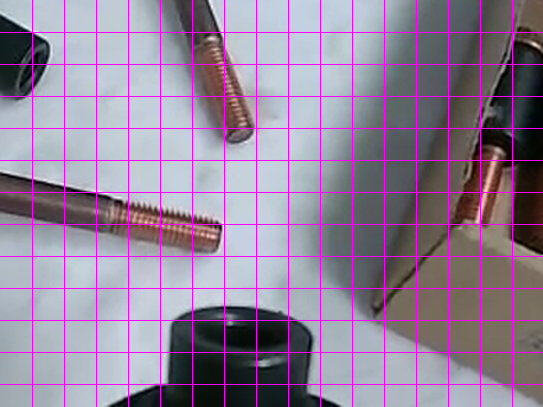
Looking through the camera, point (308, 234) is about 9 inches away.
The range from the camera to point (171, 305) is 8 inches.
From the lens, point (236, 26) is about 10 inches away.
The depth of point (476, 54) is 10 inches.
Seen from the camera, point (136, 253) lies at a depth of 9 inches.
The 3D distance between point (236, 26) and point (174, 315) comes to 4 inches.
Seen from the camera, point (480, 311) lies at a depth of 8 inches.
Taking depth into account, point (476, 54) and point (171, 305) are 5 inches apart.
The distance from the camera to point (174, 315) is 8 inches.
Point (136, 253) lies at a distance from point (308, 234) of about 2 inches.
